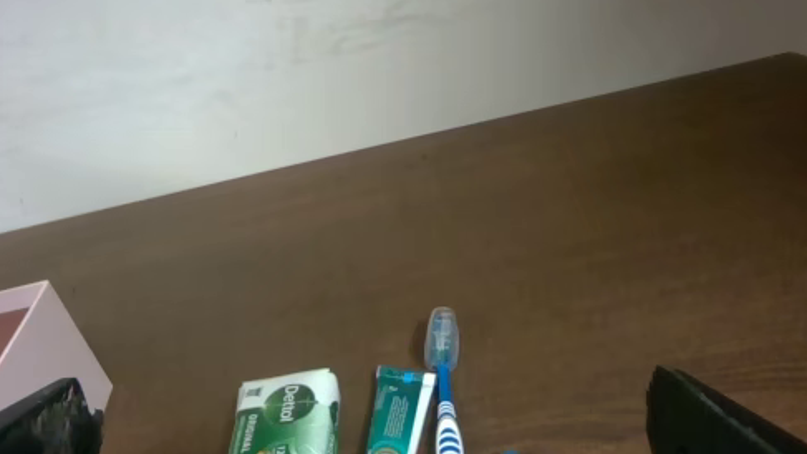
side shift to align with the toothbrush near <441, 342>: right 54 mm
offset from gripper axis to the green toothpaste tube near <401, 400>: right 29 mm, down 142 mm
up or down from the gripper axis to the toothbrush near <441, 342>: down
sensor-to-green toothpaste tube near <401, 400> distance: 290 mm
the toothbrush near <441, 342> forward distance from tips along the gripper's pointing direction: 179 mm
